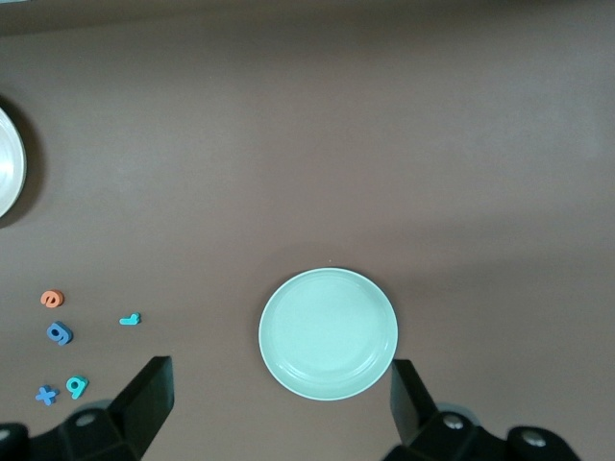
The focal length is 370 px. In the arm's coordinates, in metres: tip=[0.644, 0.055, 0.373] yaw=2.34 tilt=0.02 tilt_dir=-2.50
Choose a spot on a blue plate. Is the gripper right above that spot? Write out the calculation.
Blue plate: pixel (328, 331)
Spot straight below the gripper: (299, 248)
Offset right in the image ≈ 0.040 m
Offset up in the image ≈ -0.125 m
Image right, in the arm's axes = (cos(yaw), sin(yaw)) = (cos(2.34), sin(2.34)) = (-0.696, 0.718)
Image up, in the arm's axes = (-sin(yaw), cos(yaw)) = (-0.718, -0.696)
Move = offset right × image right + offset up × image up = 0.040 × (-0.696, 0.718) + (-0.125) × (-0.718, -0.696) = (0.062, 0.116) m
New position = tip + move = (0.644, 0.055) + (0.062, 0.116) = (0.706, 0.171) m
Length of the move = √(0.062² + 0.116²) = 0.132 m
Lined up (within 0.02 m)? 0.132 ≥ 0.02, so no
